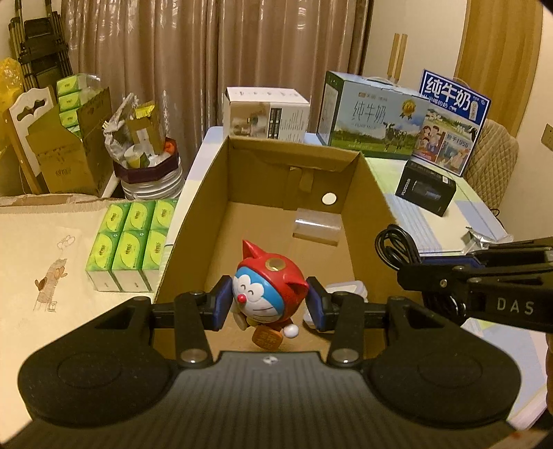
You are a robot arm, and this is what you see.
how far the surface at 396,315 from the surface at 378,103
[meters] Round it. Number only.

0.60

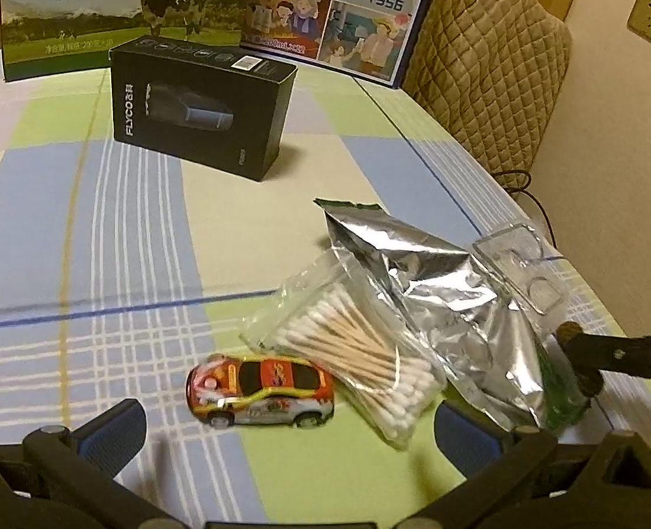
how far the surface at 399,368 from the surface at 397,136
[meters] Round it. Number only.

0.29

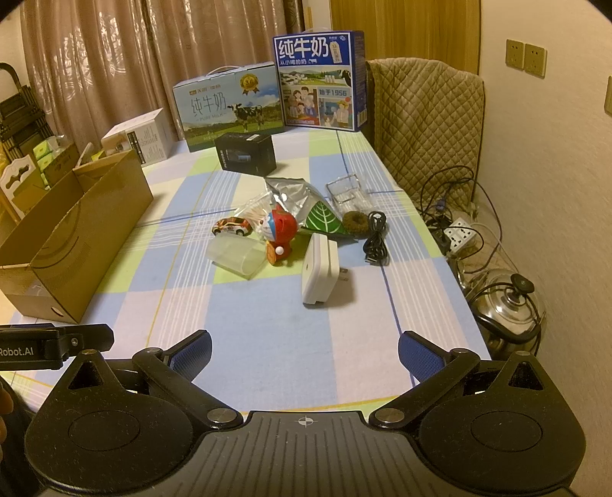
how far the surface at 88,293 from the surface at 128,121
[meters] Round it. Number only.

0.60

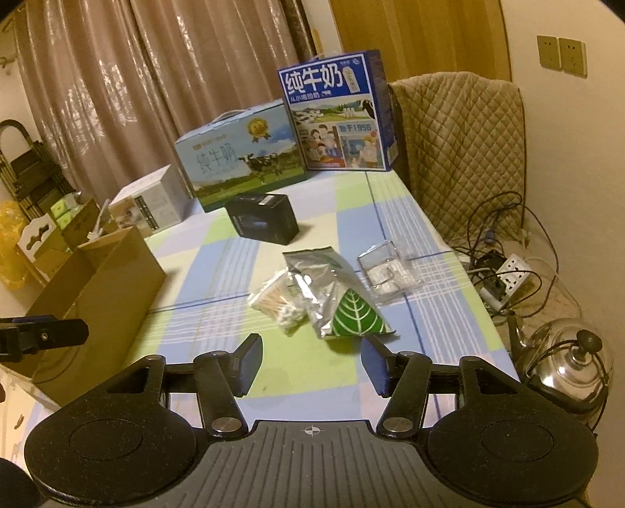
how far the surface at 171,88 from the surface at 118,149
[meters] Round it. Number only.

0.54

